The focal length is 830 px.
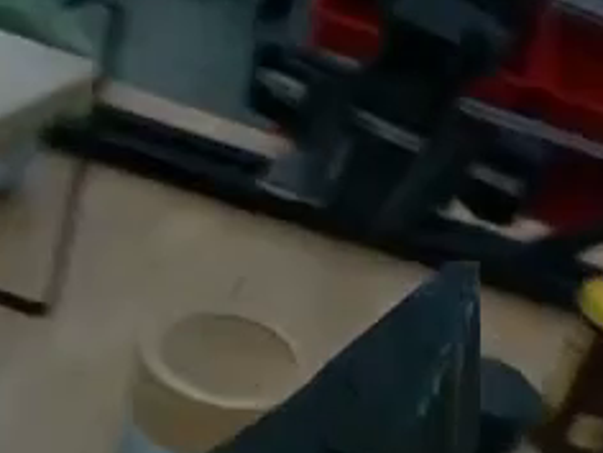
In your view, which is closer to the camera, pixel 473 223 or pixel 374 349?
pixel 374 349

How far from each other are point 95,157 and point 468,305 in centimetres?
62.4

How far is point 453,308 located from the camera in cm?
8.9

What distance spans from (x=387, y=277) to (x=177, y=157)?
0.628ft

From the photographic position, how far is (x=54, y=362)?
466mm

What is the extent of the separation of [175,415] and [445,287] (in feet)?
0.697

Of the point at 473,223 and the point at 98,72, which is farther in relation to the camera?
the point at 473,223

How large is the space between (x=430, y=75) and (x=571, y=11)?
1605mm

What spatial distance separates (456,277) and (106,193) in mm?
565

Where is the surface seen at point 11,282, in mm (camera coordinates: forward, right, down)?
(518, -156, 30)

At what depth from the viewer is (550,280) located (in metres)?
0.674

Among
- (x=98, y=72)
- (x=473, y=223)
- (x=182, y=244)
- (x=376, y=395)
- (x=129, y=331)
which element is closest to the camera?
(x=376, y=395)

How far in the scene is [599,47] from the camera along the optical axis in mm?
1976

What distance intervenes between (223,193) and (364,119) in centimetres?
21.3

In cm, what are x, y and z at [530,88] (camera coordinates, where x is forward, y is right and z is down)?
(188.9, 53.7, -32.5)

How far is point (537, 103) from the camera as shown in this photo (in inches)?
74.84

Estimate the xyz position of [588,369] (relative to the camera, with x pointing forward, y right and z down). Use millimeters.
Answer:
(461, 164, 84)

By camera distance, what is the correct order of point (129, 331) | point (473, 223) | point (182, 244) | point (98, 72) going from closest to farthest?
point (98, 72)
point (129, 331)
point (182, 244)
point (473, 223)

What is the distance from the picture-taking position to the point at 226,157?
0.712 m

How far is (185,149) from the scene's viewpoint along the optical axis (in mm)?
706

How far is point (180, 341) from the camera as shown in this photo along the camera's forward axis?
1.029 feet

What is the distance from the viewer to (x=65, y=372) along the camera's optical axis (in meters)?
0.462
